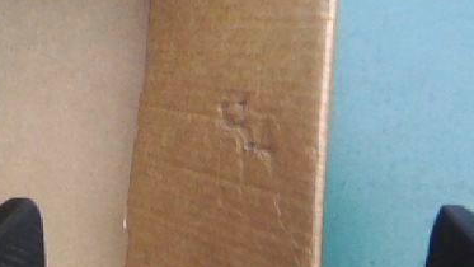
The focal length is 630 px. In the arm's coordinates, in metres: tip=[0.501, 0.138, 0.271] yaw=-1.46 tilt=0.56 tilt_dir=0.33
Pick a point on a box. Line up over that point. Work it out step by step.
Box: pixel (107, 54)
Going straight down, the gripper lands at: (280, 217)
Gap right in the image ≈ -0.088 m
Gap up in the image ≈ 0.079 m
Image right, in the arm's axes = (cos(yaw), sin(yaw)) = (cos(-1.46), sin(-1.46)) = (0.111, -0.994)
Image up, in the arm's axes = (-sin(yaw), cos(yaw)) = (0.994, 0.111)
Move = gap right · image right + gap up · image up = -0.088 · (0.111, -0.994) + 0.079 · (0.994, 0.111) = (0.069, 0.096) m
New position = tip + move = (0.501, 0.138) + (0.069, 0.096) = (0.570, 0.234) m
Length of the move = √(0.069² + 0.096²) = 0.118 m
Lined up before the move (within 0.02 m)? 0.118 ≥ 0.02, so no
